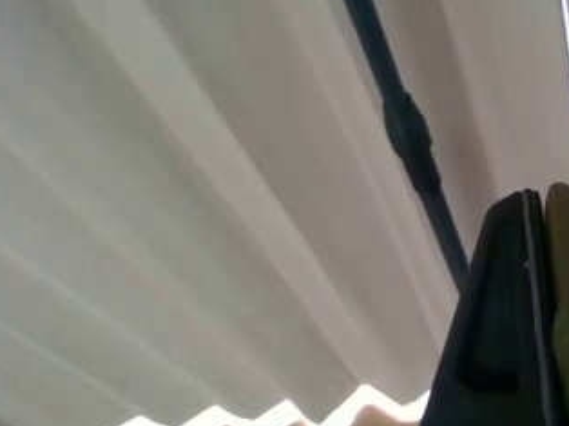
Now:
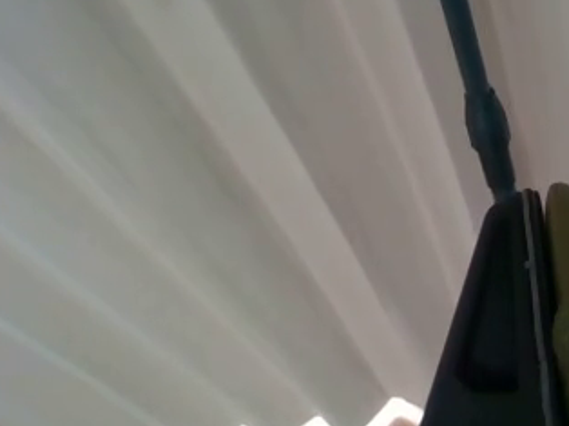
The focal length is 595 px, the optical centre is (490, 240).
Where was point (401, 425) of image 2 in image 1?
[371, 412]
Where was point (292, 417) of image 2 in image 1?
[262, 400]
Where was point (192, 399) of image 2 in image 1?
[163, 381]
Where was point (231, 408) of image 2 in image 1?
[202, 390]
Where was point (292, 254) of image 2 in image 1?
[251, 243]
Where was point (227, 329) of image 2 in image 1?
[190, 315]
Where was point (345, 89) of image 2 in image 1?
[290, 82]
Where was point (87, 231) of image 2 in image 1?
[41, 218]
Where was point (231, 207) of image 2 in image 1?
[185, 196]
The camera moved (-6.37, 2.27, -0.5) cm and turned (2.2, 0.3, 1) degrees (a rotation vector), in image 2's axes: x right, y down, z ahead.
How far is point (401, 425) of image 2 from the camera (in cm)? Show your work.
Same point in image 1: (371, 412)
Lens distortion: small
Without the rotation = (371, 412) rotated by (-2.2, -0.3, -1) degrees = (370, 439)
Parallax in x = 370 - 401 = -31 px
Pixels from centre = 370 - 490 = -120 px
Depth = (focal length * move right - pixels from centre * move ahead) / parallax = (595 * (-6.37) - (-120) * (-0.5)) / (-31) = (-3790.15 - 60) / (-31) = -3850.15 / (-31) = 124.2 cm
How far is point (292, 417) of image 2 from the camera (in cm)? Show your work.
Same point in image 1: (262, 400)
Lens distortion: small
Without the rotation = (262, 400) rotated by (-2.2, -0.3, -1) degrees = (259, 429)
Parallax in x = 259 - 292 = -33 px
Pixels from centre = 259 - 490 = -231 px
Depth = (focal length * move right - pixels from centre * move ahead) / parallax = (595 * (-6.37) - (-231) * (-0.5)) / (-33) = (-3790.15 - 115.5) / (-33) = -3905.65 / (-33) = 118.4 cm
